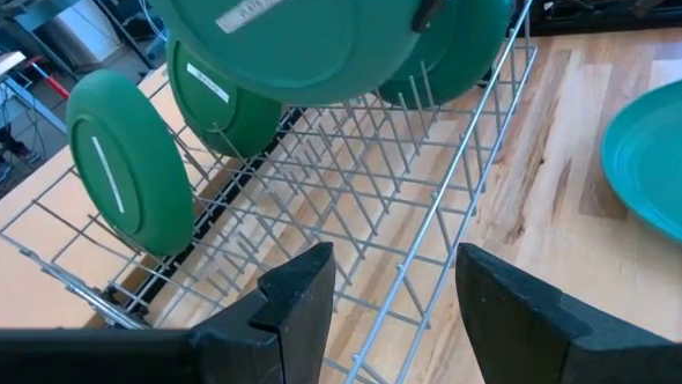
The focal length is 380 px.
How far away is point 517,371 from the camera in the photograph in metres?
0.07

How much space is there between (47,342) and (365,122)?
61.9 cm

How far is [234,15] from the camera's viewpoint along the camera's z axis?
0.29 meters

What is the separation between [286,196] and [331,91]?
0.945ft

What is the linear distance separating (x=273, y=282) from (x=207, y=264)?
0.50m

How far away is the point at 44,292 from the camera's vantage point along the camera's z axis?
2.150 ft

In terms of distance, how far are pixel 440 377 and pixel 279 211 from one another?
328 millimetres

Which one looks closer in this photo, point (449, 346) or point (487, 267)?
point (487, 267)

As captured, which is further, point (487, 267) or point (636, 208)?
point (636, 208)

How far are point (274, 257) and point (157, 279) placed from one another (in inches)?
7.41

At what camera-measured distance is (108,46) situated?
3.35 m

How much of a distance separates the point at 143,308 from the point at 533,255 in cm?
50.4

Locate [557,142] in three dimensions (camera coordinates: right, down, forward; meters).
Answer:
(0.272, -0.061, 0.460)

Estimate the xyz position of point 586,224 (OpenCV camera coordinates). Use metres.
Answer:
(0.254, 0.034, 0.377)

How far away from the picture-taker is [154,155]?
0.41 meters

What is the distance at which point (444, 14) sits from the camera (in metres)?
0.41

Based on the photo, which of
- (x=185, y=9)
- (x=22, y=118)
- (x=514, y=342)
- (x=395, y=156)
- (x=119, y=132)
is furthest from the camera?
(x=22, y=118)

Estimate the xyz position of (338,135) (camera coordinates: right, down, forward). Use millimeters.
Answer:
(-4, -91, 615)

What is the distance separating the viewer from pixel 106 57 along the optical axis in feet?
11.03

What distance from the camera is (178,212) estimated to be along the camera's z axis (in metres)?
0.43

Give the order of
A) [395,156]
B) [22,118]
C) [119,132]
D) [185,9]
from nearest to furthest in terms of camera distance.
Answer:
[185,9]
[119,132]
[395,156]
[22,118]

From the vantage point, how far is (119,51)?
11.269ft

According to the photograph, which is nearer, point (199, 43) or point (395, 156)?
point (199, 43)
